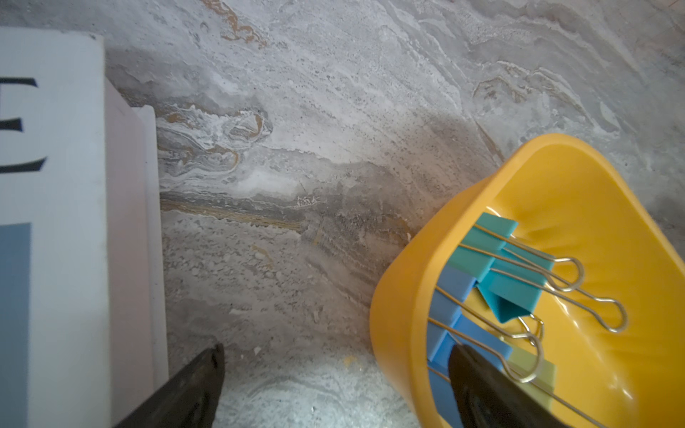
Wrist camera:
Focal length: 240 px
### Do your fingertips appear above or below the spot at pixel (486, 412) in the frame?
above

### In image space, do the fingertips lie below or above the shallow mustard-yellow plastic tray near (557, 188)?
below

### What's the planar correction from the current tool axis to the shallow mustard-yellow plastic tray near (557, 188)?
right by 12.3 centimetres / up by 4.0 centimetres

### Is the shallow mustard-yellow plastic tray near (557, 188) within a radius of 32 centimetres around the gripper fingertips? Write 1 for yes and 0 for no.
1

